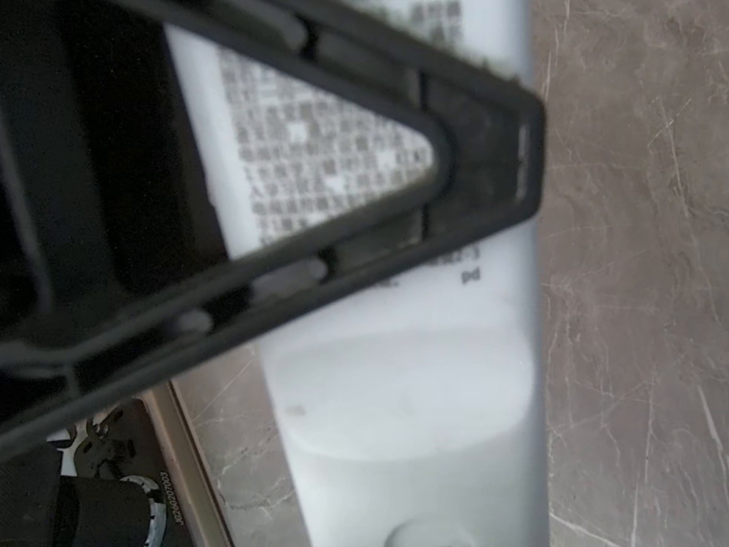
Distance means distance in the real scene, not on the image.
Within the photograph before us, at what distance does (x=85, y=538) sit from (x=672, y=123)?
17.62 inches

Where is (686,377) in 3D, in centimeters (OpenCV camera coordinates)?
(17.3, 5.2, 23.4)

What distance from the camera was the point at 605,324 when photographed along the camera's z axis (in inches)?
10.63

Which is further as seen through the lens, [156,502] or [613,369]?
[156,502]

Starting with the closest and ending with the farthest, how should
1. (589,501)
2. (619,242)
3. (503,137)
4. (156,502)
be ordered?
1. (503,137)
2. (589,501)
3. (619,242)
4. (156,502)

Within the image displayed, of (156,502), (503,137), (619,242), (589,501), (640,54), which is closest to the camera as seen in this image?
(503,137)

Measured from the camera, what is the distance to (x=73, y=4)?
2.92 inches

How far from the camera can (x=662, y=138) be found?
29.6cm

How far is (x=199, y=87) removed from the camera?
7.2 centimetres

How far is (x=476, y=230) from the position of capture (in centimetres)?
6.6

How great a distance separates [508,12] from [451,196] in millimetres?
23

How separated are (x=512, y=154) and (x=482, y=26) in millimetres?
15

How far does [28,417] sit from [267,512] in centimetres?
30.8

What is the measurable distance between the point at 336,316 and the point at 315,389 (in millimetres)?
13

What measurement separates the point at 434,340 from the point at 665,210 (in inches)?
10.55

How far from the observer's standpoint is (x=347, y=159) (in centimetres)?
7.0

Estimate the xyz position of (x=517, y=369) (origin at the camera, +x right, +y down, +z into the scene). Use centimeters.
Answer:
(2.5, 1.5, 7.7)

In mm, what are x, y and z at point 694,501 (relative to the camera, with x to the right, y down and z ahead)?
(163, 106, 211)

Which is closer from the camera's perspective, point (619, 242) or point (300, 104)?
point (300, 104)

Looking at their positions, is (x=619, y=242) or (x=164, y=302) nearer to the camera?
(x=164, y=302)

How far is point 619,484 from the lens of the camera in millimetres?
233

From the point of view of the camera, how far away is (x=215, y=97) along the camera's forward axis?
7.2 cm

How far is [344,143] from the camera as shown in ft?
0.23
